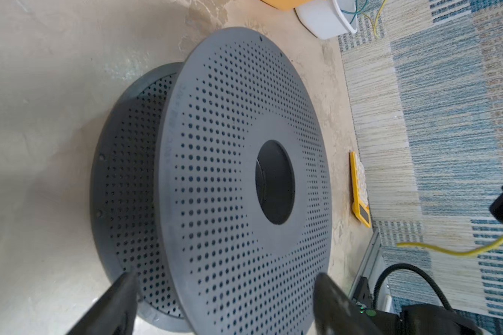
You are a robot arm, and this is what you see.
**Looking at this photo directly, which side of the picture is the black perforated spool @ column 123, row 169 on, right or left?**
left

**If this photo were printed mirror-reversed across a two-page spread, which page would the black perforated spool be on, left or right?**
right

